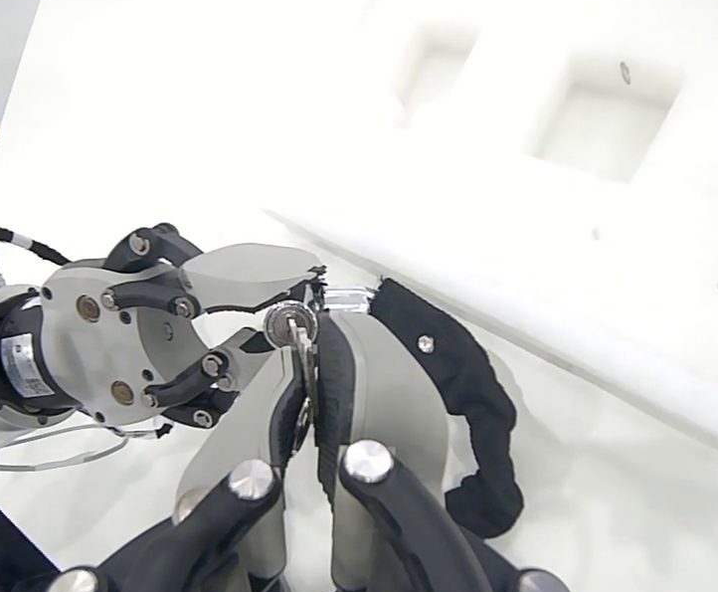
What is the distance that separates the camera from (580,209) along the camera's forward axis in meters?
0.218

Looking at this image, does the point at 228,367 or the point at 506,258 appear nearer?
the point at 228,367

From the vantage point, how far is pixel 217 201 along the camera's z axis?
364mm

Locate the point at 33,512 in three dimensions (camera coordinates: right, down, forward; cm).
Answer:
(-30.4, 20.0, 39.3)

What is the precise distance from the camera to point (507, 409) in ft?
0.691

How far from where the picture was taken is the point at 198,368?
7.35 inches

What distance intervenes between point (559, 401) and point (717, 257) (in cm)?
9.1

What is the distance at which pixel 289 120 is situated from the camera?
34.7cm

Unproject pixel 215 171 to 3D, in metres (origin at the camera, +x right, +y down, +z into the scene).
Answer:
(-0.115, -0.093, 0.371)

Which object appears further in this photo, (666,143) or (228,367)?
(666,143)

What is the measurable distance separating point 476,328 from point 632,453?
0.094m

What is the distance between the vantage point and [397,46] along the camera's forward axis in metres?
0.281

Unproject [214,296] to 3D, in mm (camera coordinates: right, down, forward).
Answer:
(-55, 1, 172)

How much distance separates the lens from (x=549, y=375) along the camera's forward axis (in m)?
0.240

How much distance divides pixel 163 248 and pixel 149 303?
25 millimetres

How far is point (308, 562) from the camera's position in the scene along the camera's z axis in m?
0.269

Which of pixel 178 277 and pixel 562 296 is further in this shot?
pixel 562 296

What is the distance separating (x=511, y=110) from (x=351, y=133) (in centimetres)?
8.7

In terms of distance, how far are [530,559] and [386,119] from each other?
0.787 feet

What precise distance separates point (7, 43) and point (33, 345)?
2.755 m

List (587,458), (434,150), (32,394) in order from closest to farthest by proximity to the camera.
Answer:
(32,394)
(587,458)
(434,150)

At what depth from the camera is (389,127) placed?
0.271 meters

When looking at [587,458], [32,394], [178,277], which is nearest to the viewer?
[178,277]
